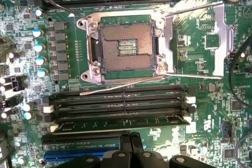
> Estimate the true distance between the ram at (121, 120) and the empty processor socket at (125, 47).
approx. 7.8 cm
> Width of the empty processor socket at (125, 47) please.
approx. 5.6 cm
